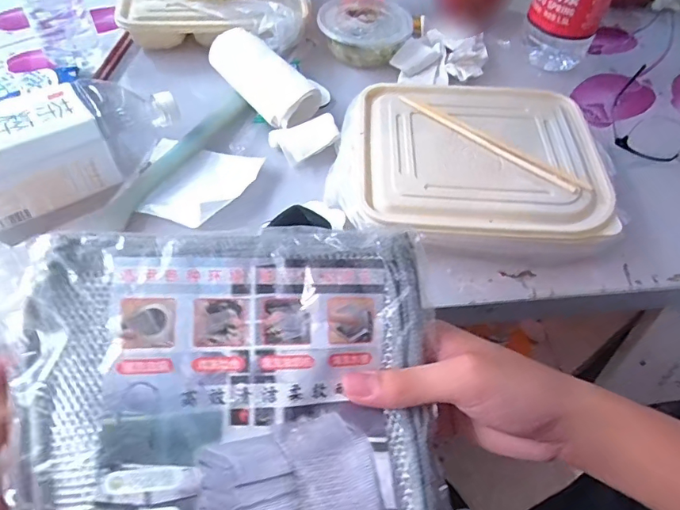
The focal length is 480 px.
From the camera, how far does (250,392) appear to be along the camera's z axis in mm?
241

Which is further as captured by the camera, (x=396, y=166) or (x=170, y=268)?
(x=396, y=166)

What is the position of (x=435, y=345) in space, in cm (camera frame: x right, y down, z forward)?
(5.2, 5.0, 26.3)

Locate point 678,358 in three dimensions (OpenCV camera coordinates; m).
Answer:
(0.467, 0.143, 0.661)

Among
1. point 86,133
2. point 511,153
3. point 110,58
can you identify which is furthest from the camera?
point 110,58

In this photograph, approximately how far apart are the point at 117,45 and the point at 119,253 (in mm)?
436

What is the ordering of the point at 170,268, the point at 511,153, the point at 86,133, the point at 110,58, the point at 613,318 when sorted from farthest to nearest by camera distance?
1. the point at 613,318
2. the point at 110,58
3. the point at 511,153
4. the point at 86,133
5. the point at 170,268

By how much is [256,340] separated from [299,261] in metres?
0.046

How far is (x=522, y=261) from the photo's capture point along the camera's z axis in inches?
16.27

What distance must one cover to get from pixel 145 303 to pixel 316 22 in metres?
0.458

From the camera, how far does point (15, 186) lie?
0.372 metres

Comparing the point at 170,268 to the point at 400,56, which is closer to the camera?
the point at 170,268

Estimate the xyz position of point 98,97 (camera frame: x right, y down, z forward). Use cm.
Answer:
(-20.3, -13.2, 40.2)

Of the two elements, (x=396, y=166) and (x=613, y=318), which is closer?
(x=396, y=166)

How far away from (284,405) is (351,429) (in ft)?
0.124

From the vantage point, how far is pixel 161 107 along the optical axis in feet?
1.451

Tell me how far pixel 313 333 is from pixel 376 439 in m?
0.065

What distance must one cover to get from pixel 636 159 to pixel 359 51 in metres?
0.326

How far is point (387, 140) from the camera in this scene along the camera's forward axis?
444 mm

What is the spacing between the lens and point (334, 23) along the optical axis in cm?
56.2

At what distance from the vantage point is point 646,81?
22.98 inches

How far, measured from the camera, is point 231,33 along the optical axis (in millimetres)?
490

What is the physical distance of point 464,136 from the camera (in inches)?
17.54
